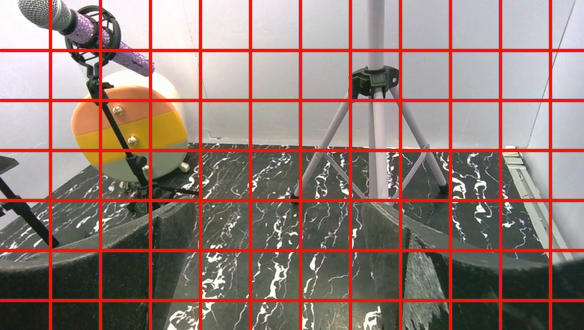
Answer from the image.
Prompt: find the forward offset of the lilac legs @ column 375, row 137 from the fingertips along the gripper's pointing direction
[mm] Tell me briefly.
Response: Close to 179 millimeters.

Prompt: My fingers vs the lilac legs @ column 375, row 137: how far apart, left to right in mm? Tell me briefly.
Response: From here, 112 millimeters to the right.

